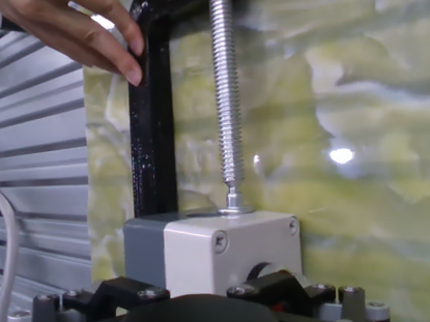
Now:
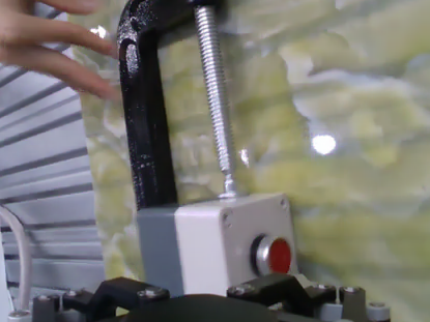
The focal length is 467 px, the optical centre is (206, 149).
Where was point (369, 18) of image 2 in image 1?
[416, 24]
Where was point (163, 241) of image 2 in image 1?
[150, 258]
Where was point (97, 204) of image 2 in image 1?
[91, 201]
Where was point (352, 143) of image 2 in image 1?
[381, 168]
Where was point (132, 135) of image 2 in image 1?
[135, 131]
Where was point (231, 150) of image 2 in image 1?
[238, 160]
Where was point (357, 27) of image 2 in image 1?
[401, 34]
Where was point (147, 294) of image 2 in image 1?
on the gripper
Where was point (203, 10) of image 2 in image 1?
out of view
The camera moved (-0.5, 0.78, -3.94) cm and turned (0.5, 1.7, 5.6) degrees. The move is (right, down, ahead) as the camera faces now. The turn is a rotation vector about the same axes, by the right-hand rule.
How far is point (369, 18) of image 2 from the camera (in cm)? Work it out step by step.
In image 1: (416, 24)
Lens distortion: small
Without the rotation = (416, 24) rotated by (-0.5, -1.7, -5.6) degrees = (386, 11)
Disparity in x = 386 − 369 = 17 px
Pixels from centre = 386 − 206 = 180 px
Depth = (focal length × move right − pixels from centre × move ahead) / disparity = (467 × (-0.5) − 180 × (-3.94)) / 17 = (-233.5 − (-709.2)) / 17 = 475.7 / 17 = 28.0 cm
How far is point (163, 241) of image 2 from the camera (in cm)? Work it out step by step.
In image 1: (150, 258)
Lens distortion: small
Without the rotation = (150, 258) rotated by (-0.5, -1.7, -5.6) degrees = (147, 268)
Disparity in y = 268 − 241 = 27 px
Pixels from centre = 268 − 149 = 119 px
Depth = (focal length × move down − pixels from centre × move ahead) / disparity = (467 × 0.78 − 119 × (-3.94)) / 27 = (364.26 − (-468.86)) / 27 = 833.12 / 27 = 30.9 cm
